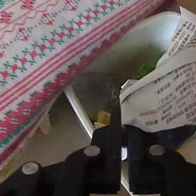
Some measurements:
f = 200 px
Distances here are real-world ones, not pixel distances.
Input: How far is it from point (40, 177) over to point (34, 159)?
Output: ~407mm
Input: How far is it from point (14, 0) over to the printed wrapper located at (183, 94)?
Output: ~196mm
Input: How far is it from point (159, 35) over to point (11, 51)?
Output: ~247mm
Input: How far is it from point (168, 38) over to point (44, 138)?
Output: ~350mm
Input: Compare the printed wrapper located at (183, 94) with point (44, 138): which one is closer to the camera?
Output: the printed wrapper located at (183, 94)
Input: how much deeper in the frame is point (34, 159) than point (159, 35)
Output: ~123mm
